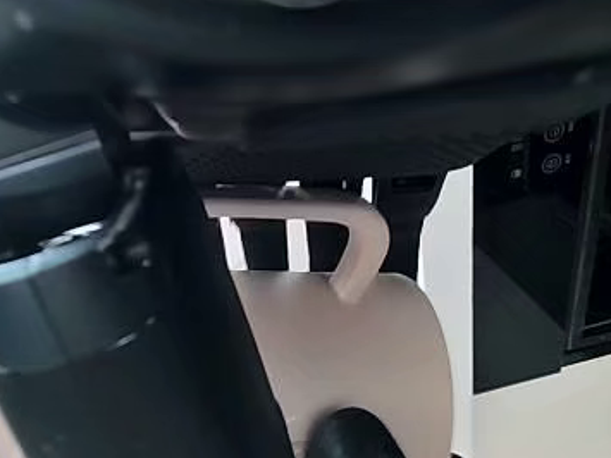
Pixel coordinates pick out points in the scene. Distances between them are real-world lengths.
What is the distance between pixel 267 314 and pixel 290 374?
1.9cm

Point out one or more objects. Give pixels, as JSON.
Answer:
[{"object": "mug", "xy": [381, 345]}]

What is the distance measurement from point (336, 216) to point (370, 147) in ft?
0.198

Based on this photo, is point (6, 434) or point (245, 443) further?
point (6, 434)

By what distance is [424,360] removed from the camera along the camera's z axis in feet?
0.477

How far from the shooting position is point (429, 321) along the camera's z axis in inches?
6.00

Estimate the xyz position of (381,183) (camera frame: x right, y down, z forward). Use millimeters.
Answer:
(20, -12, 147)

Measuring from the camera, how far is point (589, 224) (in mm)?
469

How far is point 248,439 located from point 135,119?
4.7cm

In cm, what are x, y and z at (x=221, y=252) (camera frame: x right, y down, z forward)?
(-1.2, 0.3, 7.3)

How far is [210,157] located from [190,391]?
4.9 centimetres

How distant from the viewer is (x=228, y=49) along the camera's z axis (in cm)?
5.2

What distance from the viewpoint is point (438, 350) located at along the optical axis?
14.8 centimetres

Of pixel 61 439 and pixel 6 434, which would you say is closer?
pixel 61 439

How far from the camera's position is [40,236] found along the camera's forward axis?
6.1 centimetres

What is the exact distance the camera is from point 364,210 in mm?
145

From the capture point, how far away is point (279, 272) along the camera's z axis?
6.19 inches

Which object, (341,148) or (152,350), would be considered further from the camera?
(341,148)
